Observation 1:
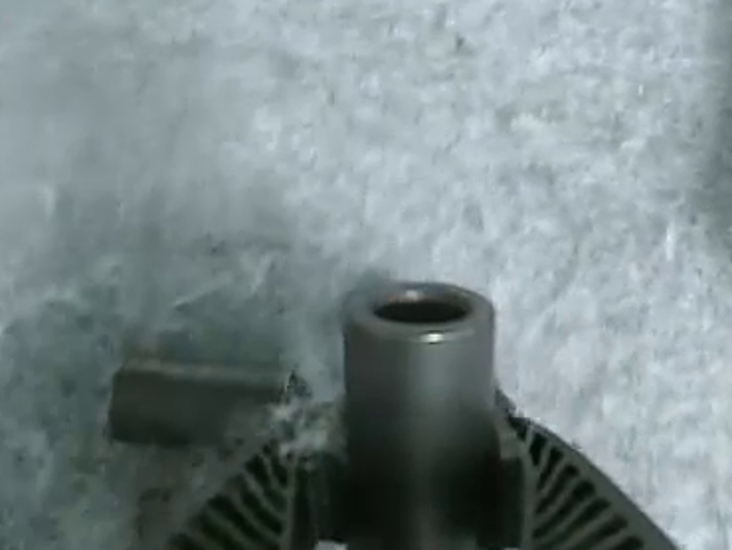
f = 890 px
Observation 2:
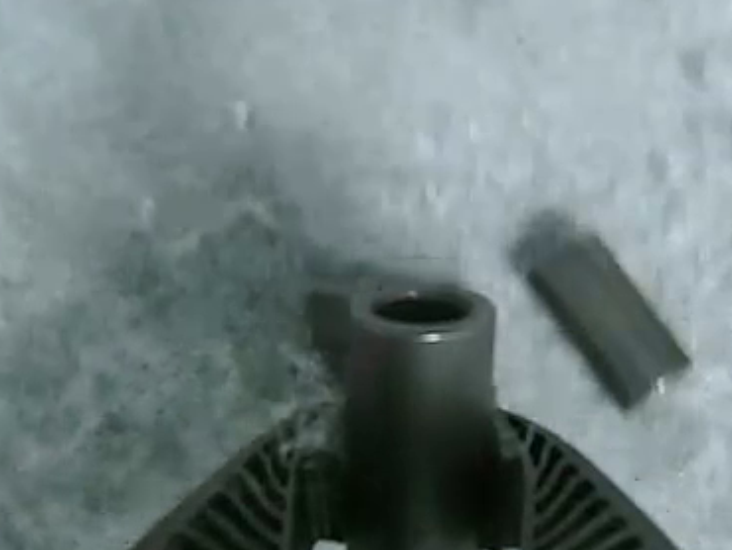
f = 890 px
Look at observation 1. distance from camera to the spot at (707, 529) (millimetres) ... 170
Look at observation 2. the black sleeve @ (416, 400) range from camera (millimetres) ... 101
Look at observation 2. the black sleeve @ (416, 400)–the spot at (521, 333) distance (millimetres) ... 91
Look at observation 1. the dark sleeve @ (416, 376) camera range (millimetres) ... 100
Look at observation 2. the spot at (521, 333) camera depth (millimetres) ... 188
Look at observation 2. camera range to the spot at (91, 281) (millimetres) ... 204
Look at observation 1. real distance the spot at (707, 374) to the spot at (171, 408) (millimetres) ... 108
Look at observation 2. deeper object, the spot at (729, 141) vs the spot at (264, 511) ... spot at (729, 141)
